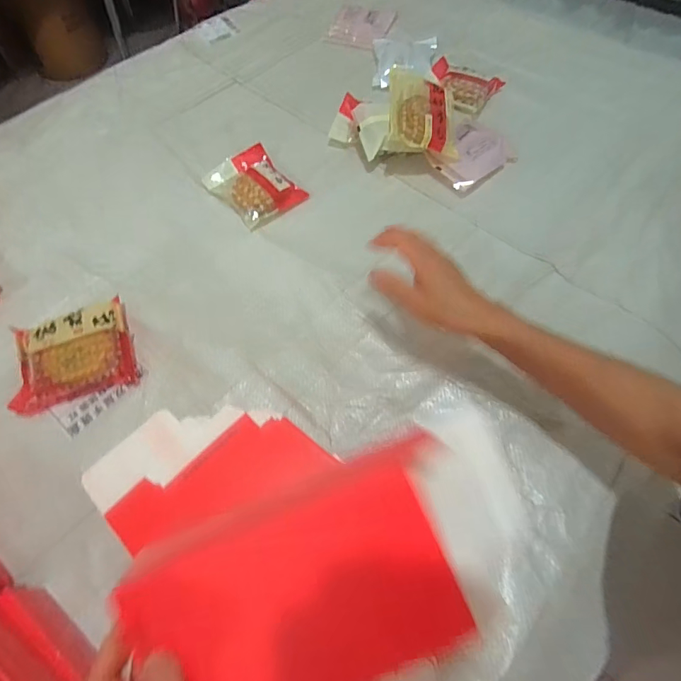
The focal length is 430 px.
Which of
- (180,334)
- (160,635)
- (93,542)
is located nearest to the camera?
(160,635)

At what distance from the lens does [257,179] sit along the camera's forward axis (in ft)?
1.979

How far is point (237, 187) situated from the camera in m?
0.595

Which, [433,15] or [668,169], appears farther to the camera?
[433,15]

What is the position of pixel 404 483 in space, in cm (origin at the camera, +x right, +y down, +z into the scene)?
(3.4, 7.5, 23.2)

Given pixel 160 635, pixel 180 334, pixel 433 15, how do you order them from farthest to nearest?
pixel 433 15 → pixel 180 334 → pixel 160 635

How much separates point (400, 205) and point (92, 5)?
2.041m

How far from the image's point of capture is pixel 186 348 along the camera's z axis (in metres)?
0.501

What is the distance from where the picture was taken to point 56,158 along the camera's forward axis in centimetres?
66.9

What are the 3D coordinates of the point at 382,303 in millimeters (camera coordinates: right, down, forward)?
(49, -45, 512)

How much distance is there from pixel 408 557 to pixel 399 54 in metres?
0.799

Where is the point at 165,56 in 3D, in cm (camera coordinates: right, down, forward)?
(-33.4, -54.2, 81.3)

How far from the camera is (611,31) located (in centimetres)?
111.9

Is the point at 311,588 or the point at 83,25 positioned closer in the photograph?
the point at 311,588

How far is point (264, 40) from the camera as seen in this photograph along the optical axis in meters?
0.840

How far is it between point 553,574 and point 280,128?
0.677 metres

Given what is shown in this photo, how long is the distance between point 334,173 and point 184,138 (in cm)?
25.1

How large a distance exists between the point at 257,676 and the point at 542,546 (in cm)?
27.4

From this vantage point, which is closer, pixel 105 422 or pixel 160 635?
pixel 160 635

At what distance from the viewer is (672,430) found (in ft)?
1.007

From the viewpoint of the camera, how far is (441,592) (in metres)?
0.223

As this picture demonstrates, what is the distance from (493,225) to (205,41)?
0.693 m

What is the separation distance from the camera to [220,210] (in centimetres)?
60.0
